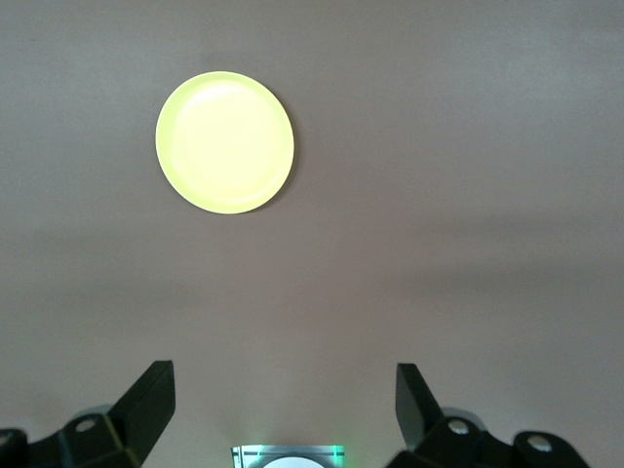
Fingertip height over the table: 38.8 cm
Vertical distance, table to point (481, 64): 0.0 cm
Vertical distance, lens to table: 53.0 cm
